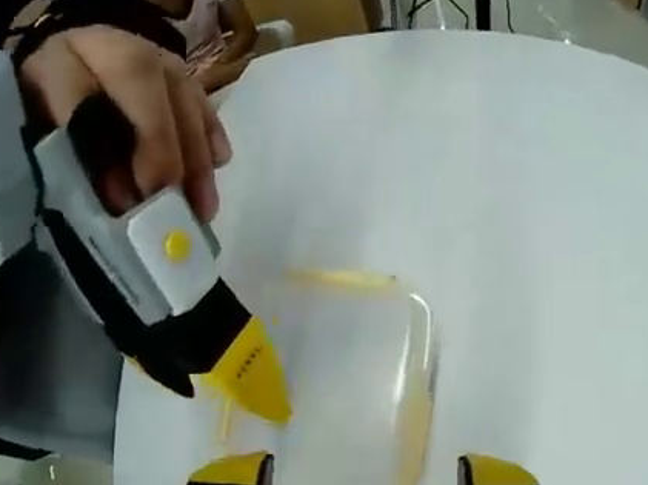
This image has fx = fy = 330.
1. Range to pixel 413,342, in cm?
22.0 cm
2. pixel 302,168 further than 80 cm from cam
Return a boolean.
false
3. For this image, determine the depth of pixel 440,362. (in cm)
20.6 cm
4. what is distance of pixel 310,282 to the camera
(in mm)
270 mm
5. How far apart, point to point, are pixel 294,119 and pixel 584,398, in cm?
41.5 cm
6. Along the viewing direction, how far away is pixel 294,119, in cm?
38.8 cm
